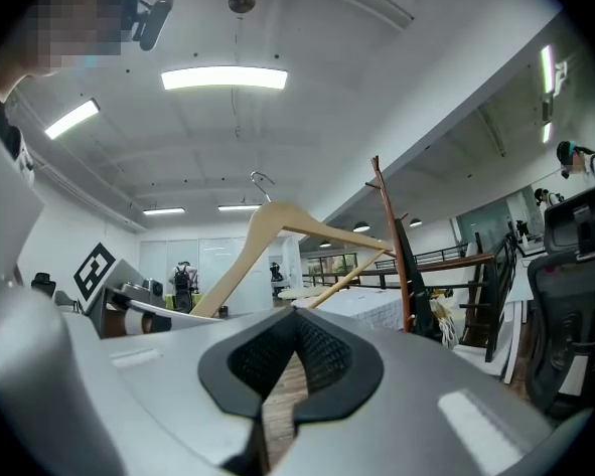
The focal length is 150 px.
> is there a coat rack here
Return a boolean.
true
